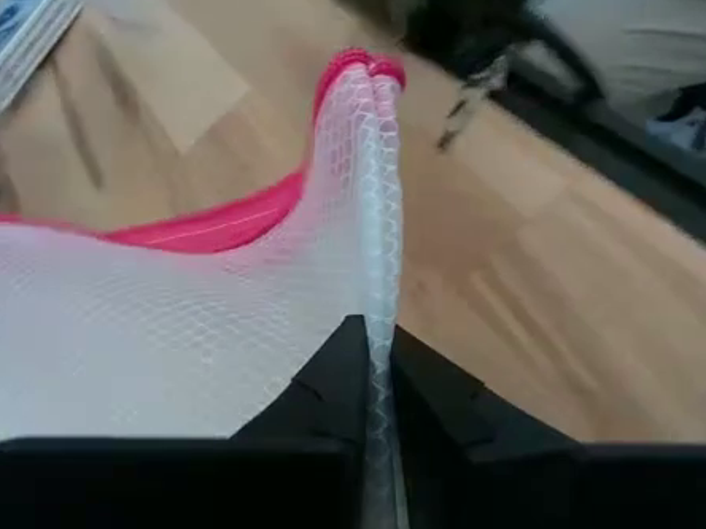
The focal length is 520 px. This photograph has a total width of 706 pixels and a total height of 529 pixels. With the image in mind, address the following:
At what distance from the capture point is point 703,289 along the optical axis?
135 millimetres

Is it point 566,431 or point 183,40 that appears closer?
point 566,431

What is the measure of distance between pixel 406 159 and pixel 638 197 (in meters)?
0.073

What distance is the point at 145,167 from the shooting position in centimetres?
23.8

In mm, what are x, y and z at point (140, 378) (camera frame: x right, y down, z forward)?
(-66, 35, 155)

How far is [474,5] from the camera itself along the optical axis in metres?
0.167

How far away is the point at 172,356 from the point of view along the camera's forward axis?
154mm

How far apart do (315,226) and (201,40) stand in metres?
0.171

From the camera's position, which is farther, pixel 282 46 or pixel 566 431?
pixel 282 46

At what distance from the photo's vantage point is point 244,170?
21.2 cm

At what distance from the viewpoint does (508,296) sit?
0.498 ft

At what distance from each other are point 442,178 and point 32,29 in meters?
0.286

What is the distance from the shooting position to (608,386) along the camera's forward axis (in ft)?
0.438

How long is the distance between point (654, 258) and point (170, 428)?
5.63 inches

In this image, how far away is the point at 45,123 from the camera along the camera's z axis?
29.1cm

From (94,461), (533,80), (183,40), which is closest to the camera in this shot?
(94,461)

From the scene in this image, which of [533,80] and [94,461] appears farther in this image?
[533,80]

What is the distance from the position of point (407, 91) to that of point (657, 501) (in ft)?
0.590

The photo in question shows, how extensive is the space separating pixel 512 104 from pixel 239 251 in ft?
0.346

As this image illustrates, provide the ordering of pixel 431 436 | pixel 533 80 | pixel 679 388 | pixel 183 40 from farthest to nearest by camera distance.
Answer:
pixel 183 40, pixel 533 80, pixel 679 388, pixel 431 436

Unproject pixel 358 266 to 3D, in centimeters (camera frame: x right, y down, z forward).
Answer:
(0.1, 0.0, 12.4)

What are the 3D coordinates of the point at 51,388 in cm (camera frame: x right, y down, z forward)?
(-10.1, 4.1, 16.4)

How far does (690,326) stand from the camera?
0.132 metres
